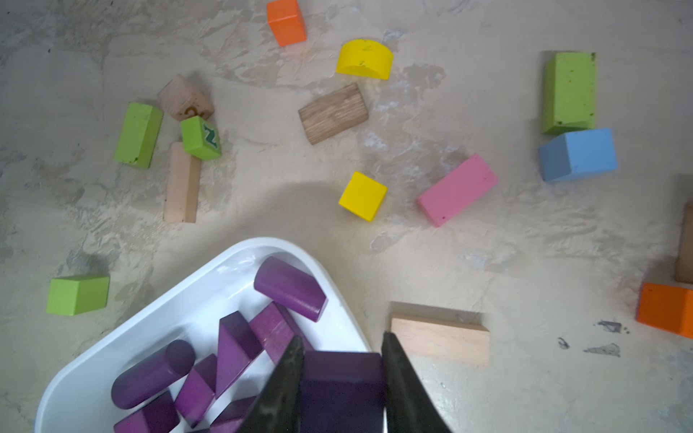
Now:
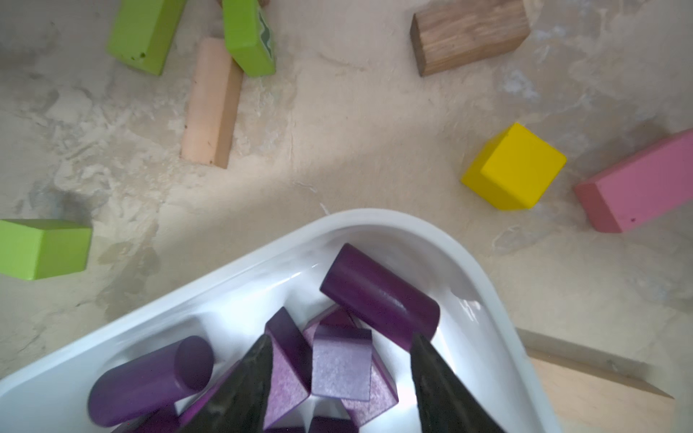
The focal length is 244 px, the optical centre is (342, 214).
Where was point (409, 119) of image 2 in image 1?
[307, 172]
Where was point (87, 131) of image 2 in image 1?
[103, 211]
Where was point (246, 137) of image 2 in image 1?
[206, 200]
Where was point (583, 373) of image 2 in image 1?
[428, 323]
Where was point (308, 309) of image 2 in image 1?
[255, 309]
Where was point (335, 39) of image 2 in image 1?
[257, 129]
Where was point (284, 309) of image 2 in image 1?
[238, 311]
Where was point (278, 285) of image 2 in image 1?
[233, 296]
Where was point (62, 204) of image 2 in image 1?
[89, 263]
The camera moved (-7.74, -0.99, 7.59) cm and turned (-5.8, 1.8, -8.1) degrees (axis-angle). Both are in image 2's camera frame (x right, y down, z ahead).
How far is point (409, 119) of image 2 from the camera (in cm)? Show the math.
Match in image 1: (307, 172)
Lens distortion: small
Without the rotation = (307, 172) rotated by (5.8, -1.8, 8.1) degrees = (306, 141)
Disparity in x = 306 - 409 = -103 px
Pixels from centre = 306 - 342 = -36 px
Depth = (focal length * move right - pixels from centre * move ahead) / disparity = (244 * (-7.74) - (-36) * 7.59) / (-103) = (-1888.56 - (-273.24)) / (-103) = -1615.32 / (-103) = 15.7 cm
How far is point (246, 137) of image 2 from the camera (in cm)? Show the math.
Match in image 1: (206, 200)
Lens distortion: small
Without the rotation = (206, 200) rotated by (5.8, -1.8, 8.1) degrees = (199, 154)
Disparity in x = 199 - 246 = -47 px
Pixels from centre = 199 - 342 = -143 px
Depth = (focal length * move right - pixels from centre * move ahead) / disparity = (244 * (-7.74) - (-143) * 7.59) / (-47) = (-1888.56 - (-1085.37)) / (-47) = -803.19 / (-47) = 17.1 cm
